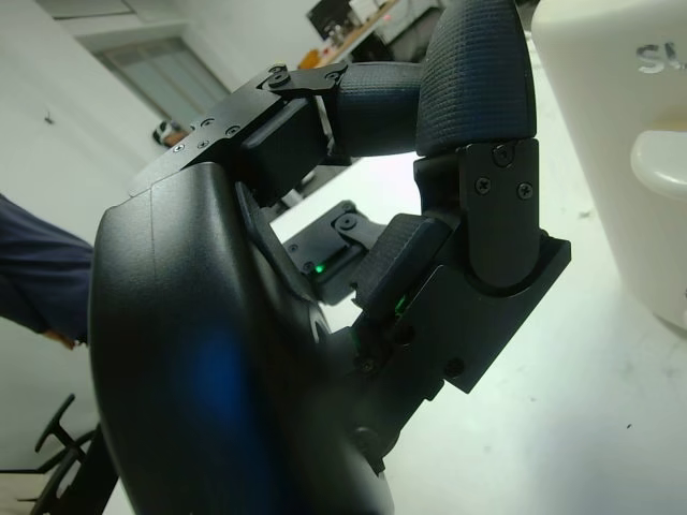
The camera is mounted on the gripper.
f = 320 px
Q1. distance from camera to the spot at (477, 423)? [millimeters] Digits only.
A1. 201

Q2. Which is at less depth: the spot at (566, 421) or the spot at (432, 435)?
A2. spot at (566, 421)

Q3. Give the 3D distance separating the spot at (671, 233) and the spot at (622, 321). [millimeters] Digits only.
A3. 88

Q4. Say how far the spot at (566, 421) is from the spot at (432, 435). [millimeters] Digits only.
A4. 81

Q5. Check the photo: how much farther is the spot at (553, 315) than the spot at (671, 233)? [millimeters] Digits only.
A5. 93

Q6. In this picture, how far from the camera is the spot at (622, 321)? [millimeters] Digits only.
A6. 184

